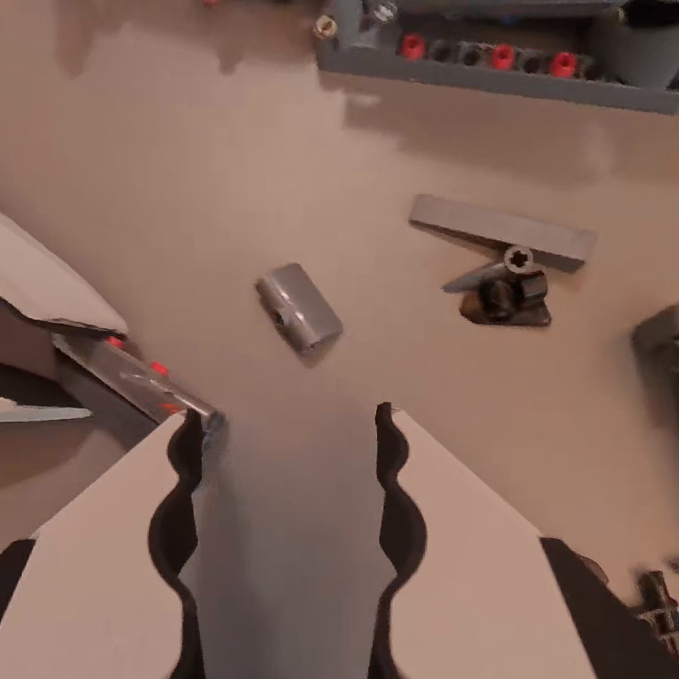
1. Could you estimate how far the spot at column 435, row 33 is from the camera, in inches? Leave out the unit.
7.5
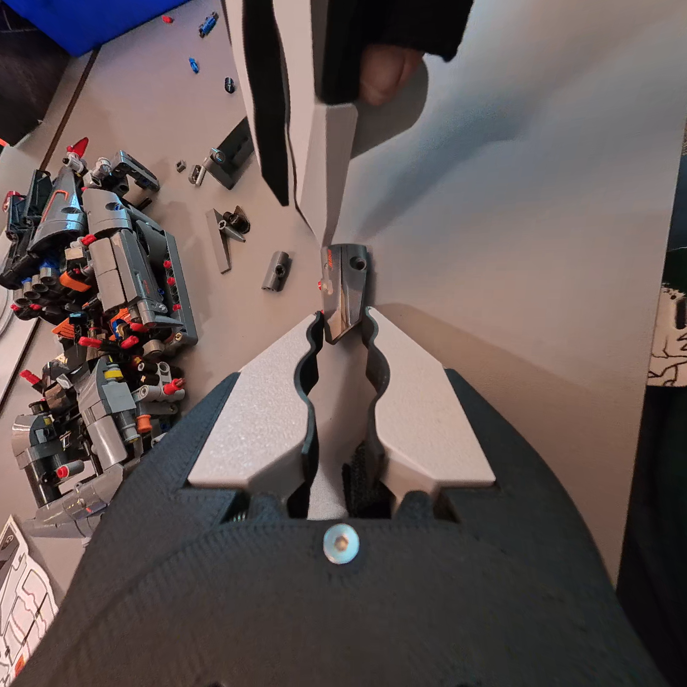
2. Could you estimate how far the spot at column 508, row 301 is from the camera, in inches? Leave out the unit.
5.1
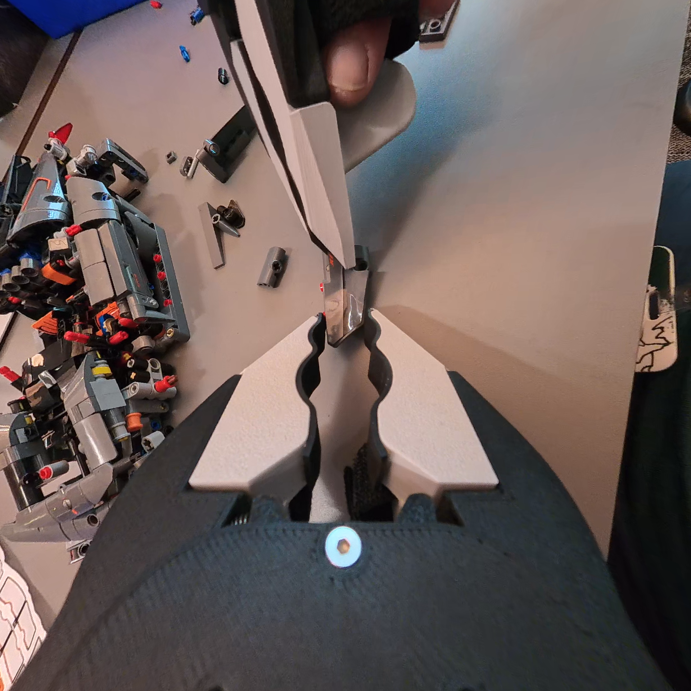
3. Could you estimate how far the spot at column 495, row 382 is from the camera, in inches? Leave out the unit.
5.0
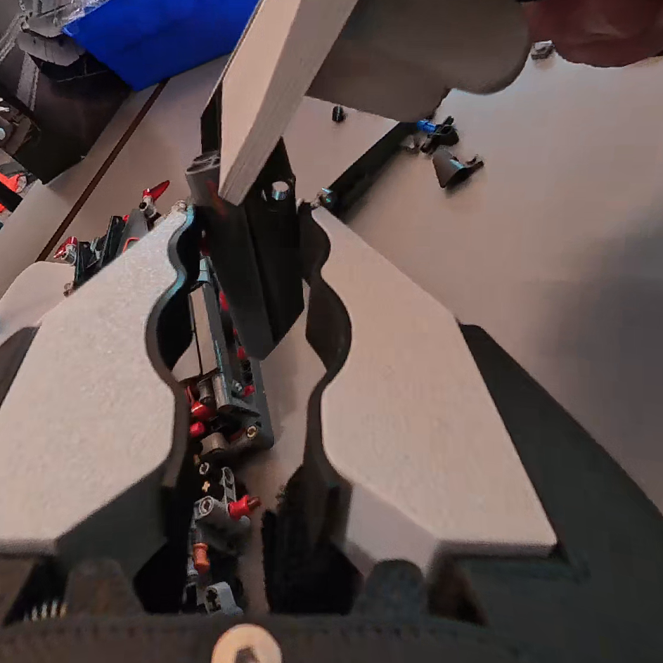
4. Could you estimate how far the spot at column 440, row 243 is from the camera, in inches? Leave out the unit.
10.6
